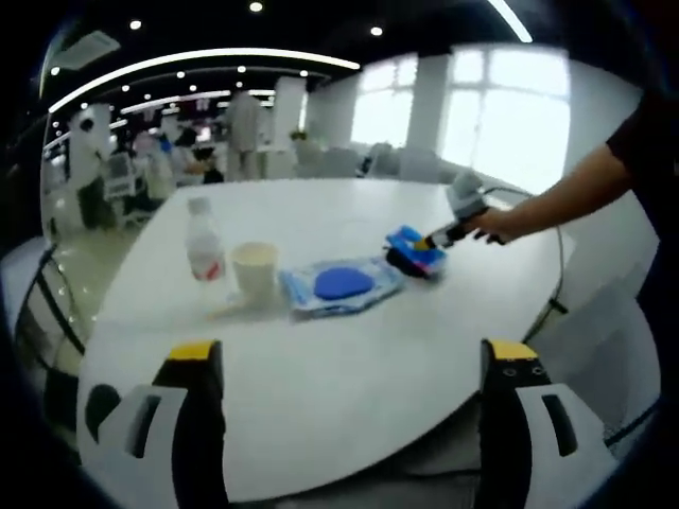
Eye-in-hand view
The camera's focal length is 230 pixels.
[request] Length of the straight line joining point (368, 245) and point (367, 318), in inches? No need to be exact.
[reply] About 10 inches.
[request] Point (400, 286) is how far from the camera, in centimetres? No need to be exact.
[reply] About 41 centimetres.
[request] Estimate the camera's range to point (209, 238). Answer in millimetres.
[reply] About 253 millimetres.
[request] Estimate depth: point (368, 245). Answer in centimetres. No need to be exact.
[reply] About 56 centimetres.
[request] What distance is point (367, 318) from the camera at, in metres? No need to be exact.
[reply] About 0.34 metres.
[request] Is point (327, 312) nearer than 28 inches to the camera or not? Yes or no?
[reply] Yes.
